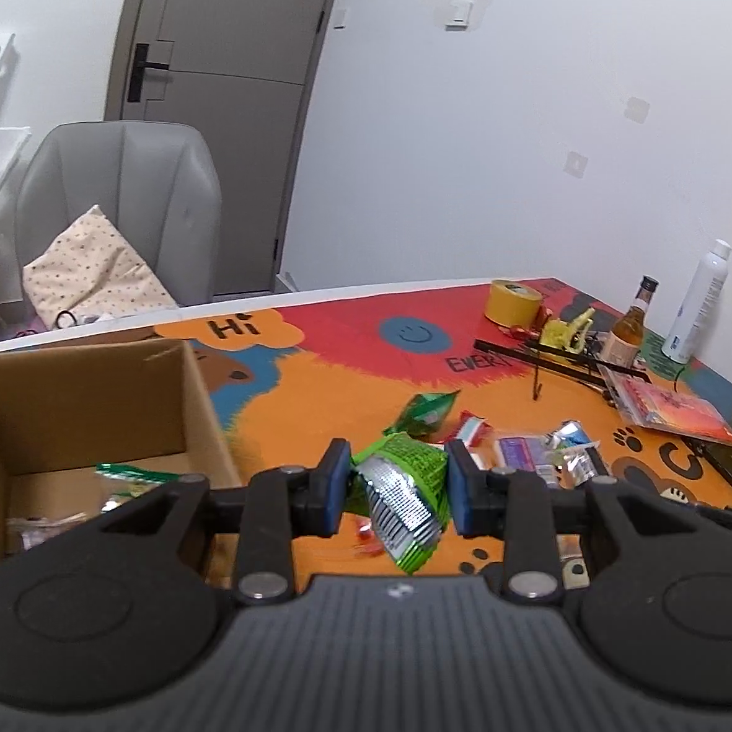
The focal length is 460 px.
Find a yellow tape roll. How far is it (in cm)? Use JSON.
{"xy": [511, 302], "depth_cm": 64.9}
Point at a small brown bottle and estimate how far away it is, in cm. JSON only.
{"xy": [630, 330], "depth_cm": 59.4}
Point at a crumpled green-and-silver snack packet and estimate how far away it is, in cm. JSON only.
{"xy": [403, 494], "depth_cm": 13.2}
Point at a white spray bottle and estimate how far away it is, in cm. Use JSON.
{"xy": [698, 302], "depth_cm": 68.1}
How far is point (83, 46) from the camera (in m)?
1.120
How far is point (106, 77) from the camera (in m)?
1.250
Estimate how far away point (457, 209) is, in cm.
125.9
